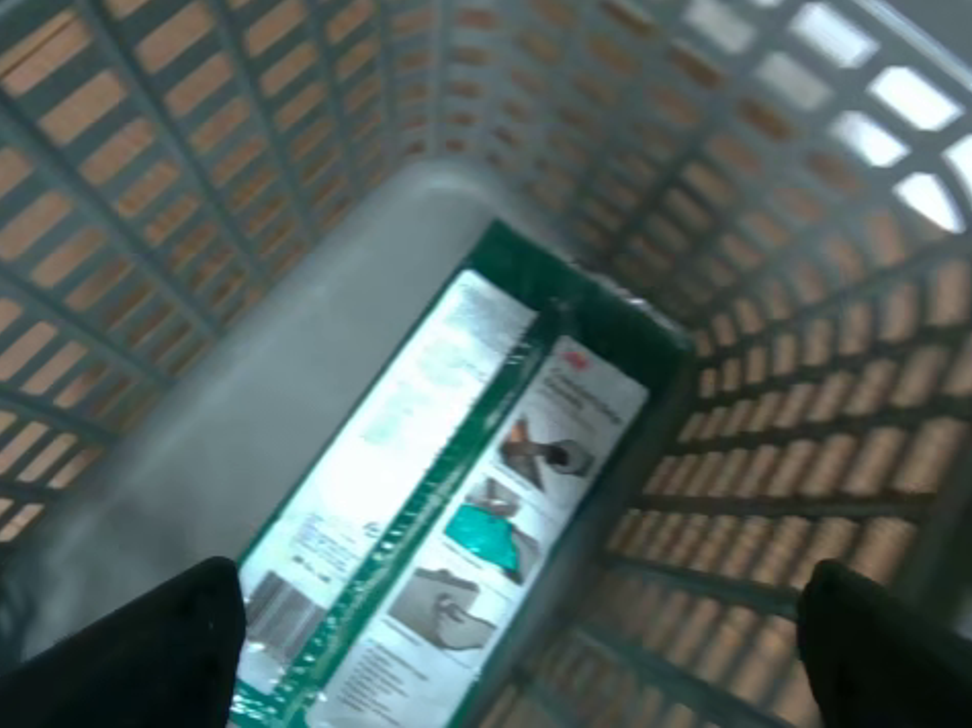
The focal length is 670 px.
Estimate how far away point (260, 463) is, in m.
0.344
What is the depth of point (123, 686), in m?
0.068
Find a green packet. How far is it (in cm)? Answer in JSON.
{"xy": [400, 553], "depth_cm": 34.1}
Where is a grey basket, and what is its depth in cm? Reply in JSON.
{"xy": [187, 174], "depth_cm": 24.2}
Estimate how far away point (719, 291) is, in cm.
34.2
